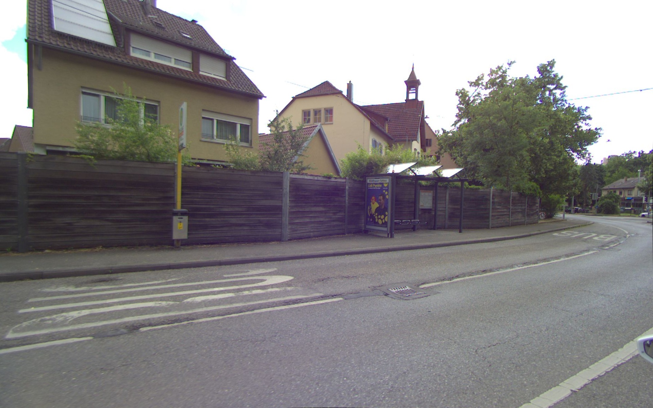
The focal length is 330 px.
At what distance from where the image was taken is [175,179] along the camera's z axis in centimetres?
841

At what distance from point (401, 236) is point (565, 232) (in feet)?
35.7

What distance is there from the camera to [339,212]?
40.9 ft

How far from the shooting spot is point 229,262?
738 cm

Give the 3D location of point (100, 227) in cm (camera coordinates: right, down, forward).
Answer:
(-537, 48, 787)

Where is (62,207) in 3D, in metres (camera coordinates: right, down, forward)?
(-5.99, 0.02, 7.53)

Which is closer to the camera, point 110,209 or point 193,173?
point 110,209

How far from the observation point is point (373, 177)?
42.1 ft

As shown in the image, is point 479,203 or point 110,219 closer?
point 110,219

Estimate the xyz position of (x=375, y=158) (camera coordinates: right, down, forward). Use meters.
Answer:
(1.82, -1.79, 13.10)

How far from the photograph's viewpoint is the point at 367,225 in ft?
42.9

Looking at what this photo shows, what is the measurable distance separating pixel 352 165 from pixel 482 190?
8.21m

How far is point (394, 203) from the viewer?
49.3 feet

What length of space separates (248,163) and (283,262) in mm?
3925

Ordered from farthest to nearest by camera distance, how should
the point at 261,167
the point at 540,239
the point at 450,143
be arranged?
the point at 450,143, the point at 540,239, the point at 261,167

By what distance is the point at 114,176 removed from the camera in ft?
26.2

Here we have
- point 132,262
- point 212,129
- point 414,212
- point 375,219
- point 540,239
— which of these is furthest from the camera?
point 212,129

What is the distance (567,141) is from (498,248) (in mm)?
41478

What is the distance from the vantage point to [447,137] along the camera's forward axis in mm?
28222

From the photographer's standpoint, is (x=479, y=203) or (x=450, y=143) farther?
(x=450, y=143)

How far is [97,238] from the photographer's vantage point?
25.8ft

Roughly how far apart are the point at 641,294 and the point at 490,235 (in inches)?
317

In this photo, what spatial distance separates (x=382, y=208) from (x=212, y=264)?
22.6ft
